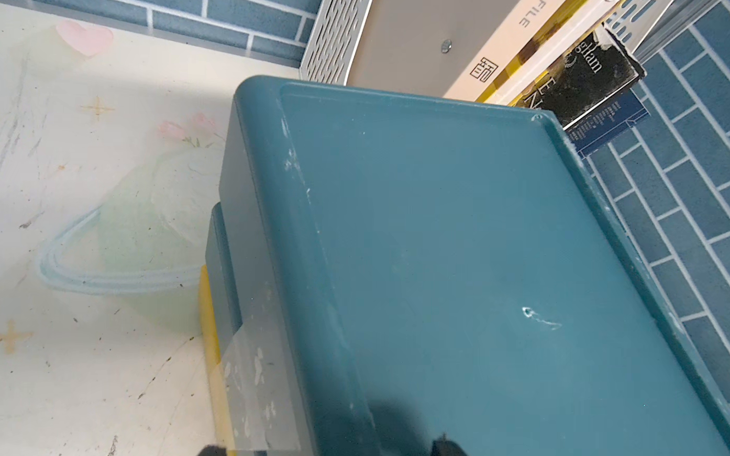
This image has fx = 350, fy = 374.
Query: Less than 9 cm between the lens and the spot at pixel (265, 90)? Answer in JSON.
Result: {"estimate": false}
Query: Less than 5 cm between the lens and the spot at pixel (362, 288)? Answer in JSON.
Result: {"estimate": false}
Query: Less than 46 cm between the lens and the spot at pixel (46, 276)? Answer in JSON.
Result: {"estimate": true}
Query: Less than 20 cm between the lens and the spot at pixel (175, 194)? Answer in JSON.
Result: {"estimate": false}
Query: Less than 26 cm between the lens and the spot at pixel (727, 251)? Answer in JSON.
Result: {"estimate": false}
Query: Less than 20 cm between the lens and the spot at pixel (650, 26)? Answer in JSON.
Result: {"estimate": false}
